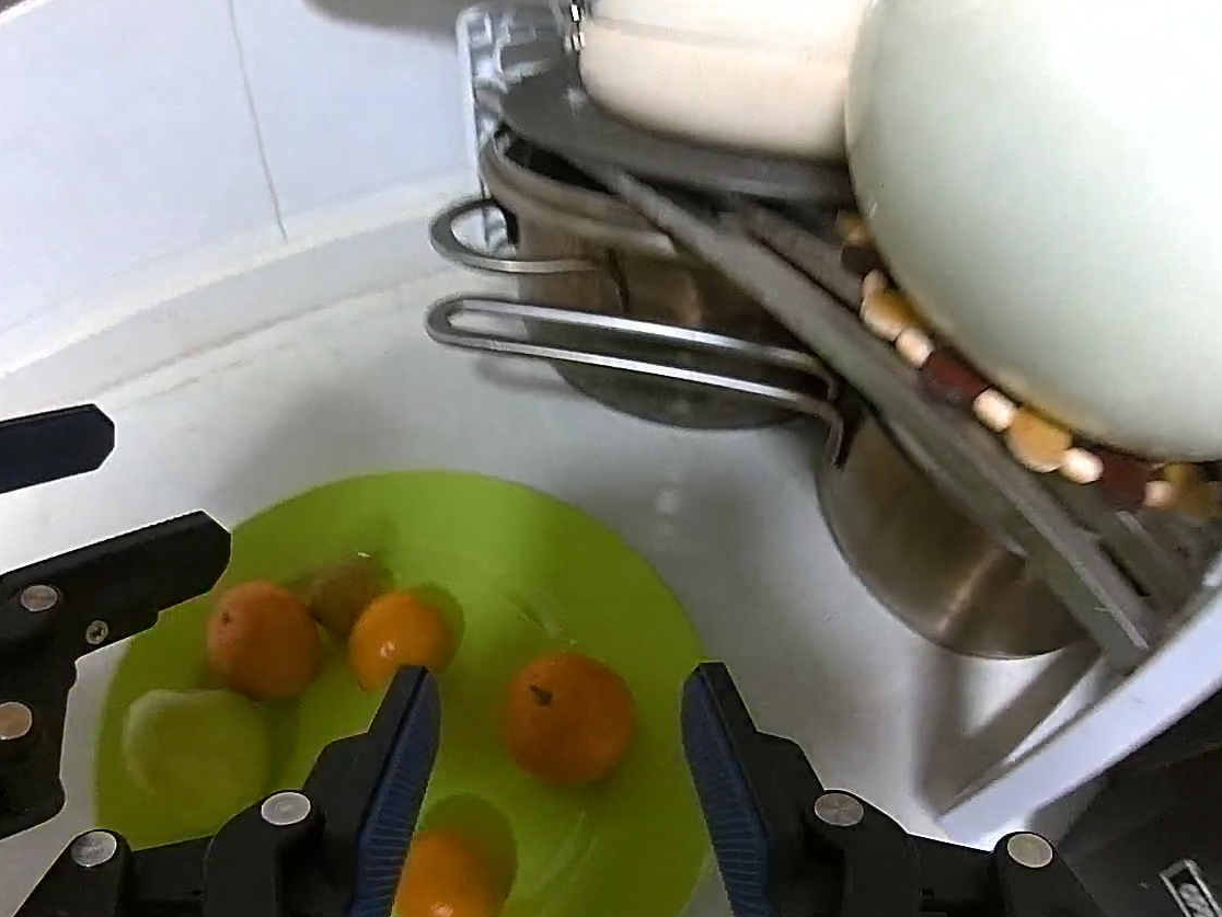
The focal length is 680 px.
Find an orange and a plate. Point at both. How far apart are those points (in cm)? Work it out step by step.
Orange: pixel (572, 711), depth ≈ 18.7 cm
Plate: pixel (608, 859), depth ≈ 18.1 cm
Offset across the image ≈ 4.8 cm
Depth offset = 18.7 − 18.1 = 0.6 cm
Total distance = √(offset across the image² + depth offset²) = √(4.8² + 0.6²) = 4.8 cm
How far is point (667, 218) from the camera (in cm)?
21.0
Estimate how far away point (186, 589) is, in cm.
12.4
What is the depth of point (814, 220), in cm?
19.6
